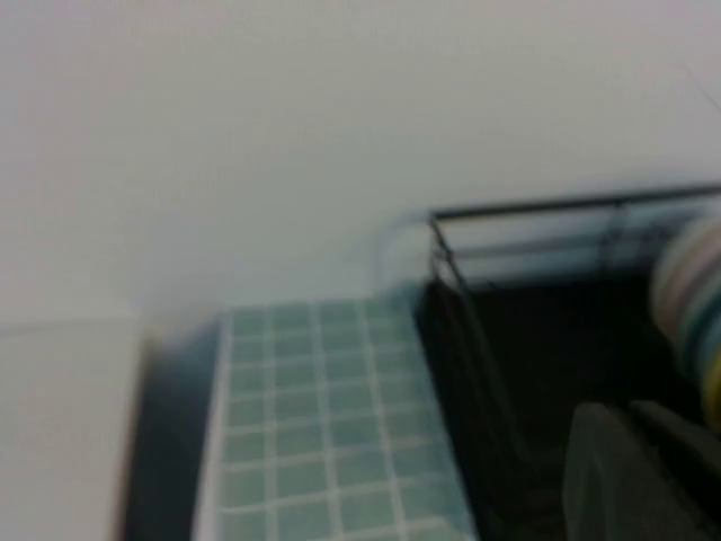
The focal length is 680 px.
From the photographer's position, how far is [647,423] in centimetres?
10.5

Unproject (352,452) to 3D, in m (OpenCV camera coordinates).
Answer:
(-0.001, 0.141, 0.558)

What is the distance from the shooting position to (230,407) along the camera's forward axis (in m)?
0.587

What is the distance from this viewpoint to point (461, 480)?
547 millimetres

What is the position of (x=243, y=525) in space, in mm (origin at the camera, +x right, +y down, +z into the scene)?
(-79, 179, 498)

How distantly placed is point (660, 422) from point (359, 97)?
50.7cm

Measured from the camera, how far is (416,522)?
511mm

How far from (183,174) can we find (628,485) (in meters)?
0.564

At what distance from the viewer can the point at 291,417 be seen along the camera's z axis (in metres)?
0.583

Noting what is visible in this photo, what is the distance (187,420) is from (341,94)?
17.09 inches

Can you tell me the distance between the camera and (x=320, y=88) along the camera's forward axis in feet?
1.873

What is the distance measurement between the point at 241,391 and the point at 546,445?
10.48 inches

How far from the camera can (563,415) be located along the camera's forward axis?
60.9cm

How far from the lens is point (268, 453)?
0.552 m

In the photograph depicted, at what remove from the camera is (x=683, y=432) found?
0.101m

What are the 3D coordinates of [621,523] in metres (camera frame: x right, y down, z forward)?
(0.030, 0.028, 0.078)

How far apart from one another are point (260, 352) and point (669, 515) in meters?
0.580
